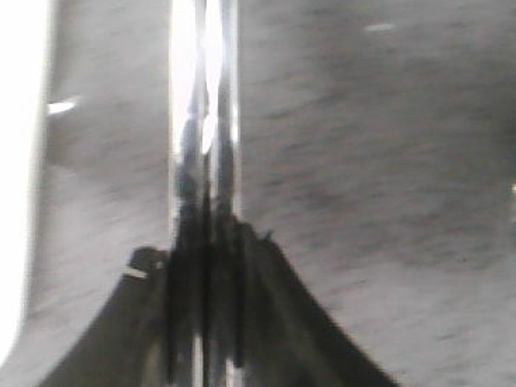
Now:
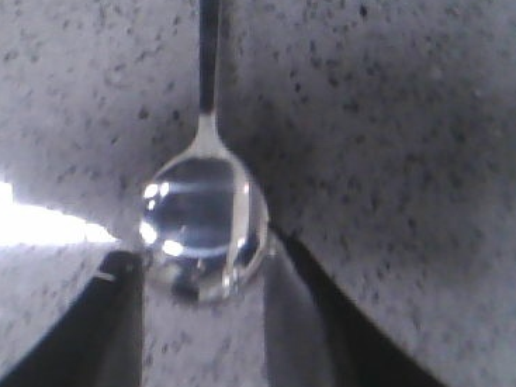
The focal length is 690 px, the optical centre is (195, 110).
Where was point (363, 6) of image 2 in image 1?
out of view
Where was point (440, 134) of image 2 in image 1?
out of view
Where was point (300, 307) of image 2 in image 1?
on the gripper
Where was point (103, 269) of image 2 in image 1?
on the gripper
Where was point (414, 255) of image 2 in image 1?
out of view
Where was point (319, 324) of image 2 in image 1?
on the gripper
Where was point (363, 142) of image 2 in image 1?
out of view
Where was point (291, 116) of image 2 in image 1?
out of view
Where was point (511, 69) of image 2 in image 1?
out of view
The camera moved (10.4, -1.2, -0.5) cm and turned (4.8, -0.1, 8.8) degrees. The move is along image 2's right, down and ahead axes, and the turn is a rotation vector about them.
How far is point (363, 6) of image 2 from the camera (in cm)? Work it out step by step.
Same point in image 1: out of view, so can't triangulate
Depth ~ 19.1 cm
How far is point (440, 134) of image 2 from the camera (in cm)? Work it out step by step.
Same point in image 1: out of view, so can't triangulate
Depth ~ 19.4 cm
